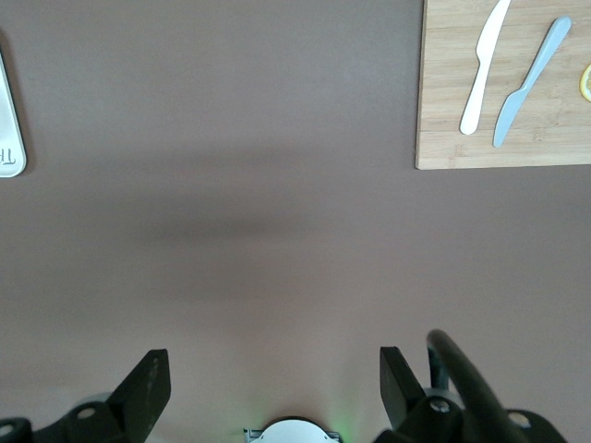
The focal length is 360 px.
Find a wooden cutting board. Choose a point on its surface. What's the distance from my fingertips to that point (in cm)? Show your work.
Where the fingertips would meet: pixel (274, 353), depth ≈ 16.4 cm
Wooden cutting board: pixel (550, 128), depth ≈ 49.7 cm
Ahead = object depth - fingertip depth = 49.7 - 16.4 = 33.3 cm
Right of the fingertips ≈ 36.7 cm
Down from the fingertips ≈ -19.2 cm
Total distance = √(ahead² + right² + down²) = √(33.3² + 36.7² + (-19.2)²) = 53.1 cm
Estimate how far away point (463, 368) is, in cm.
11.2
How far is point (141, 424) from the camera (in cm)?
12.3
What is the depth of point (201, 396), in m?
0.678
